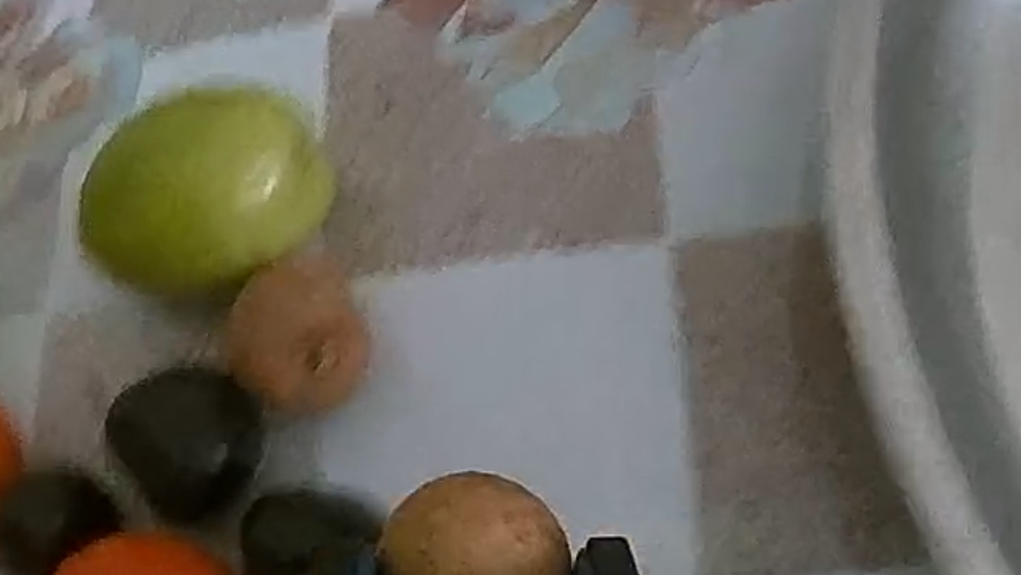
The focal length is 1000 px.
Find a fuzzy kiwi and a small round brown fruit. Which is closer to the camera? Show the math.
Fuzzy kiwi: pixel (302, 335), depth ≈ 16.2 cm
Small round brown fruit: pixel (478, 570), depth ≈ 11.7 cm
Comparison: 11.7 < 16.2
Closer to the camera: small round brown fruit
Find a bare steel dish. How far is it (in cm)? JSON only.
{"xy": [891, 237], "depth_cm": 13.5}
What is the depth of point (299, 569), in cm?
14.9
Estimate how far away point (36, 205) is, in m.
0.212
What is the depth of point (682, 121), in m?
0.179
